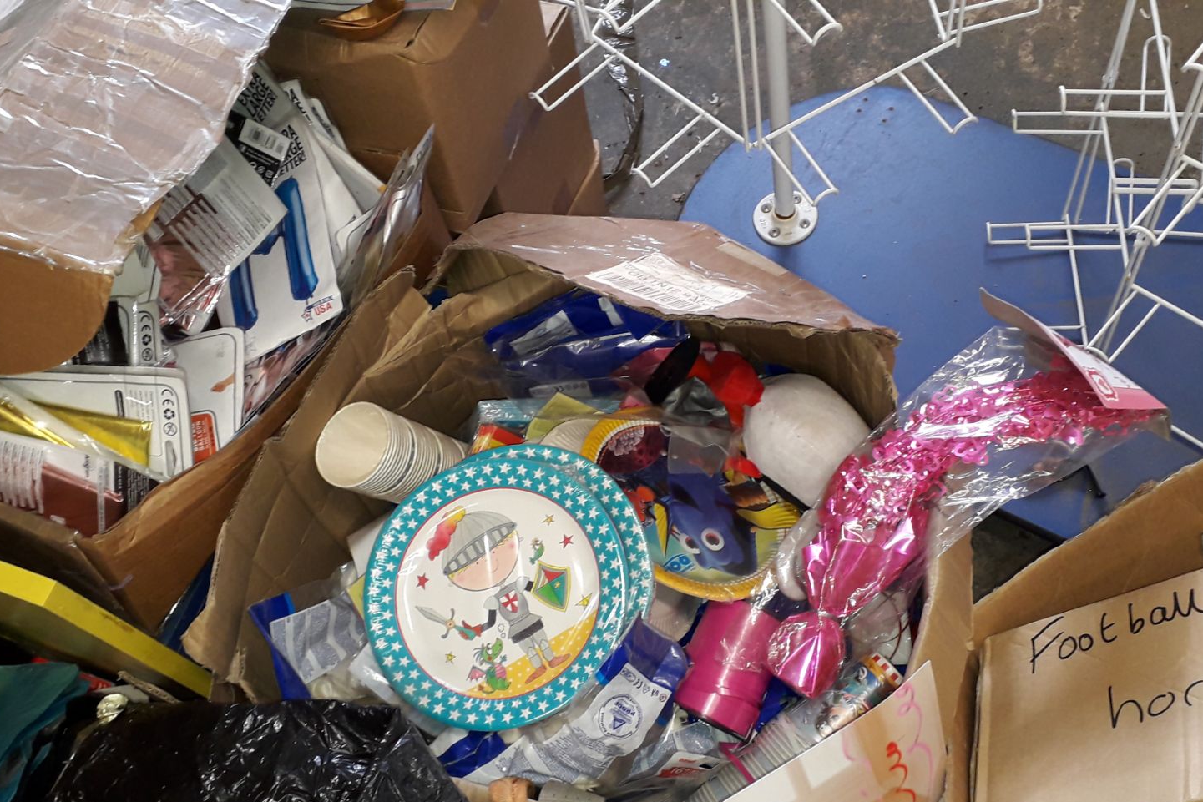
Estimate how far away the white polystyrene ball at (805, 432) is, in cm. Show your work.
Endpoints: (762, 381), (853, 450)
Physical size ≈ 10.8 cm
Apparent size = √((853 − 762)² + (450 − 381)²) = 114 px
Focal length ≈ 1020 px
Distance from the camera = focal length × physical size / apparent size = 1020 × 10.8 / 114 = 96.6 cm
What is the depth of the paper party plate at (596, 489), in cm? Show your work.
Endpoints: (487, 449), (644, 617)
Physical size ≈ 22.0 cm
Apparent size = √((644 − 487)² + (617 − 449)²) = 230 px
Distance from the camera = focal length × physical size / apparent size = 1020 × 22.0 / 230 = 97.6 cm
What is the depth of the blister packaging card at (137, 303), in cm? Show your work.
Endpoints: (139, 240), (144, 366)
Physical size ≈ 11.8 cm
Apparent size = √((144 − 139)² + (366 − 240)²) = 126 px
Distance from the camera = focal length × physical size / apparent size = 1020 × 11.8 / 126 = 95.5 cm
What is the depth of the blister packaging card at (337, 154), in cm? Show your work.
Endpoints: (295, 80), (366, 211)
Physical size ≈ 15.9 cm
Apparent size = √((366 − 295)² + (211 − 80)²) = 149 px
Distance from the camera = focal length × physical size / apparent size = 1020 × 15.9 / 149 = 108.8 cm
